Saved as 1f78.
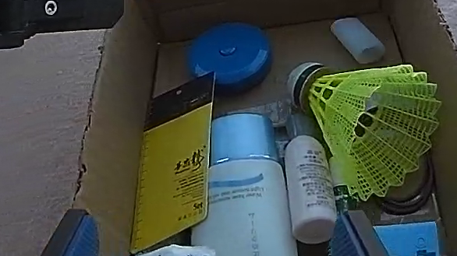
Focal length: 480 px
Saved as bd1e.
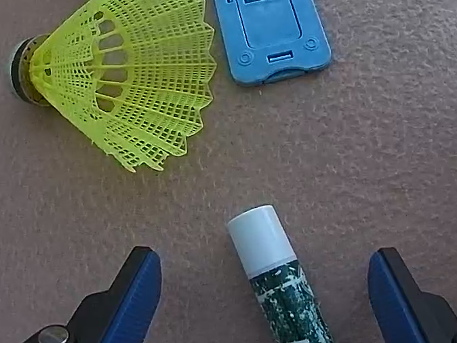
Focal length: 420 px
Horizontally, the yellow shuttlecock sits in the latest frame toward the left.
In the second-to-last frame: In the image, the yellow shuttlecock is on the right.
